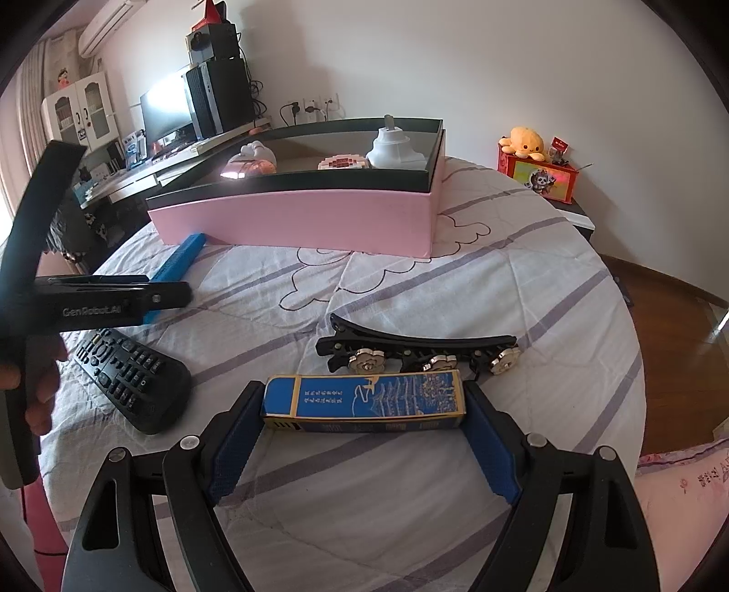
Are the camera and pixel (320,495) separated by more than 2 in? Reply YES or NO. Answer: YES.
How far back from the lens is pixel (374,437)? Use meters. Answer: Pixel (374,437) sits about 0.101 m away.
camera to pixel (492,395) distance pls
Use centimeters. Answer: I'd estimate 10.6 cm.
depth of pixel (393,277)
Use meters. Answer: Pixel (393,277) sits about 0.166 m away.
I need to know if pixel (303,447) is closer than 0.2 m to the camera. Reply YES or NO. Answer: YES.
